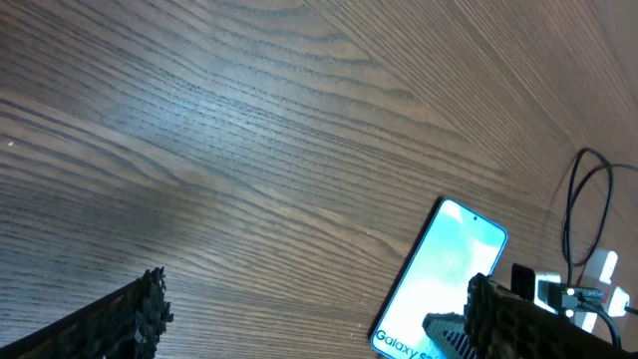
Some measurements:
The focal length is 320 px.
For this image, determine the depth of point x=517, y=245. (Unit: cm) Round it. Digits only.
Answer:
42
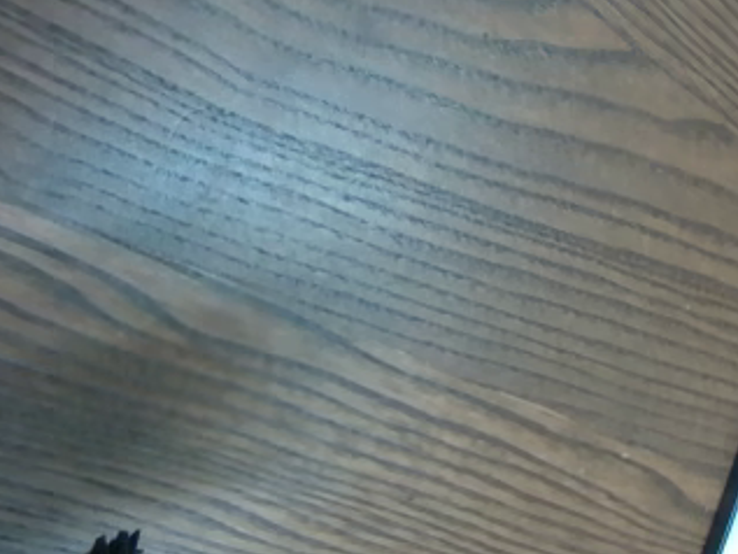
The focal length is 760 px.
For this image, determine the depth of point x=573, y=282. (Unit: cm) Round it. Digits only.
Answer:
24
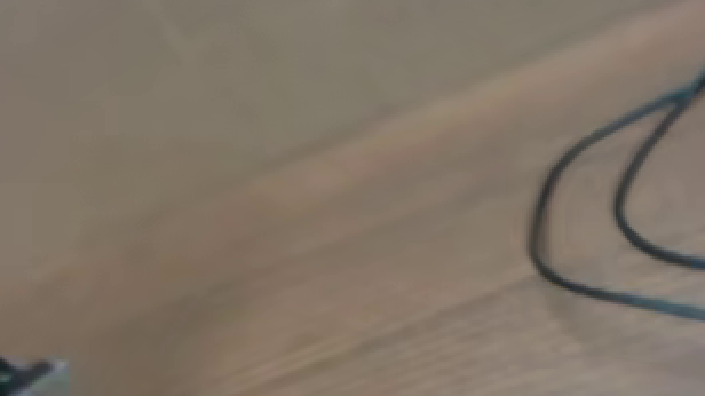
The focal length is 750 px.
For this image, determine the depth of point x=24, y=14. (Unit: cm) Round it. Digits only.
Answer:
65
